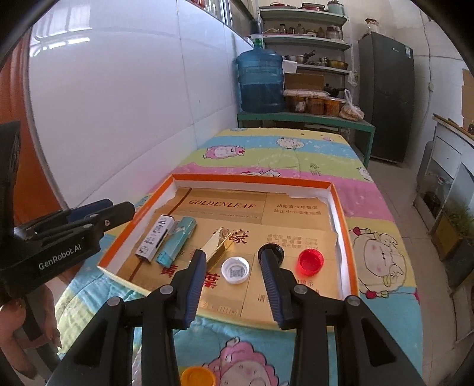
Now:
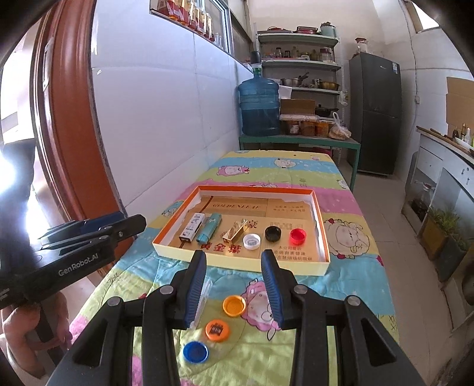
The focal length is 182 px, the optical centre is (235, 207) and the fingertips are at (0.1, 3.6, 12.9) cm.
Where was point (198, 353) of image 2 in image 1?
out of view
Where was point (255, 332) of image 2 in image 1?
out of view
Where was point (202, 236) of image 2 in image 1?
[163, 255]
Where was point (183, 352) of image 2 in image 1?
out of view
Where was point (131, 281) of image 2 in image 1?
[80, 313]
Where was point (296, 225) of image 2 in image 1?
[307, 240]
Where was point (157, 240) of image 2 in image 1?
[106, 258]
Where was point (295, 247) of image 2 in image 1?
[305, 280]
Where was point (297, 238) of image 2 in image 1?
[309, 265]
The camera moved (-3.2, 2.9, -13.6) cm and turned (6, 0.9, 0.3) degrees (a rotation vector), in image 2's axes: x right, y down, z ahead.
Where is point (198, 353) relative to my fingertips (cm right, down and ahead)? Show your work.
In image 1: out of view, so can't triangulate
Estimated depth ≈ 16.7 cm
Right of the camera ≈ -4.5 cm
Down from the camera ≈ 17.8 cm
Offset = (right, down, depth) − fingertips = (-4.5, 17.8, 16.7) − (0.1, 3.6, 12.9) = (-4.6, 14.2, 3.8) cm
If I closed now, would that point be between the fingertips? no
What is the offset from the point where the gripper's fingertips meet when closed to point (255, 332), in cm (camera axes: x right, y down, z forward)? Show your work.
In image 1: out of view, so can't triangulate
Estimated depth ≈ 19.3 cm
Right of the camera ≈ 2.6 cm
Down from the camera ≈ 15.9 cm
Offset = (right, down, depth) − fingertips = (2.6, 15.9, 19.3) − (0.1, 3.6, 12.9) = (2.5, 12.3, 6.4) cm
If I closed now, would that point be between the fingertips? no
